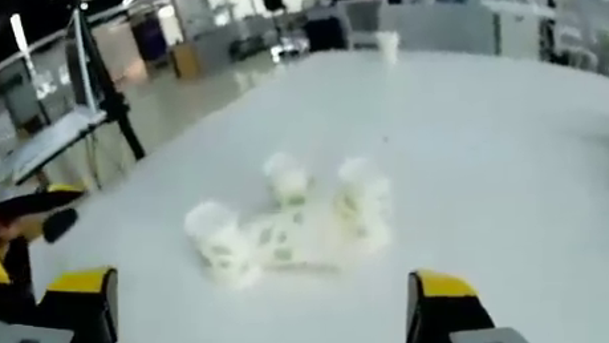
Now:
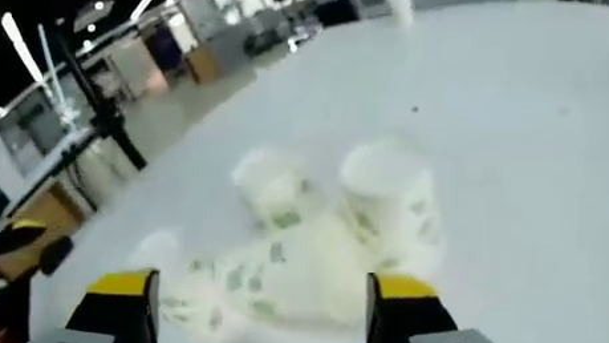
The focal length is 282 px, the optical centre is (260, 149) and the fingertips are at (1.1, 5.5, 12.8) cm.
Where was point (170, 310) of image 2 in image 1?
[216, 257]
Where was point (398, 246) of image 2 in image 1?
[367, 221]
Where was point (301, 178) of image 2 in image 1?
[310, 176]
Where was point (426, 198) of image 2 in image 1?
[386, 195]
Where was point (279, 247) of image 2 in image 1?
[298, 215]
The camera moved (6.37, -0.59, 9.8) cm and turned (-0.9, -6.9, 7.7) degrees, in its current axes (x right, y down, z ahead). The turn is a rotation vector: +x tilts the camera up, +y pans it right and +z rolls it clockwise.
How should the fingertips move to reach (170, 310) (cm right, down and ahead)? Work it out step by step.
In image 1: (216, 257)
Lens distortion: too large to triangulate
Depth ~ 16.1 cm
Right of the camera ~ -6.1 cm
Down from the camera ~ 10.8 cm
Offset = (right, down, depth) - fingertips = (-6.1, 10.8, 16.1) - (1.1, 5.5, 12.8) = (-7.2, 5.3, 3.3) cm
Between the fingers? no
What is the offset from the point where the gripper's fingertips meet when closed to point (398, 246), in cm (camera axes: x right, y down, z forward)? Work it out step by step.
In image 1: (367, 221)
Lens distortion: too large to triangulate
Depth ~ 14.3 cm
Right of the camera ~ 8.0 cm
Down from the camera ~ 5.6 cm
Offset = (right, down, depth) - fingertips = (8.0, 5.6, 14.3) - (1.1, 5.5, 12.8) = (6.9, 0.1, 1.5) cm
Between the fingers? no
